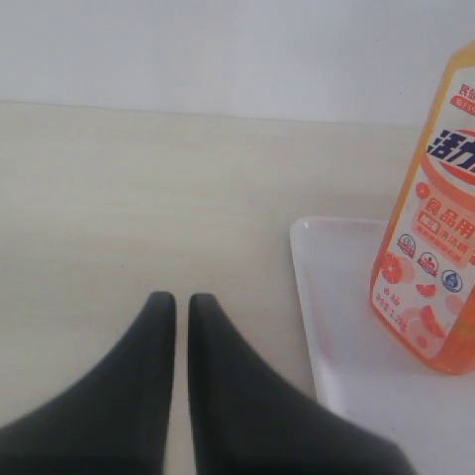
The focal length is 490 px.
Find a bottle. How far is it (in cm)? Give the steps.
Pixel: (438, 294)
Edges: (438, 86), (438, 370)
Size in the image = 370 - 86 = 284 px
Real size ≈ 17.4 cm
Distance = focal length * real size / size in the image = 490 * 17.4 / 284 = 30.0 cm
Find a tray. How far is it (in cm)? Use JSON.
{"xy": [446, 421], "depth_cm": 29.8}
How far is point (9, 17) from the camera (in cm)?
64.1
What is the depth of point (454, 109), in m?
0.269
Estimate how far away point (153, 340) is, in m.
0.090
